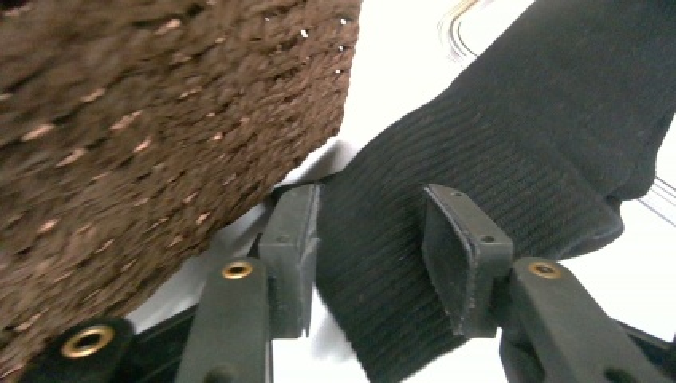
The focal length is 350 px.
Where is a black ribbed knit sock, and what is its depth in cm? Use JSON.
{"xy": [538, 136], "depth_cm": 13.4}
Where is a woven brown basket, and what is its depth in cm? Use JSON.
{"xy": [172, 98], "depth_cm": 7.4}
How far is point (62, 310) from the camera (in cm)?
9.7
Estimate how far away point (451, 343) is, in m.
0.09
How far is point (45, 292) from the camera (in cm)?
9.0
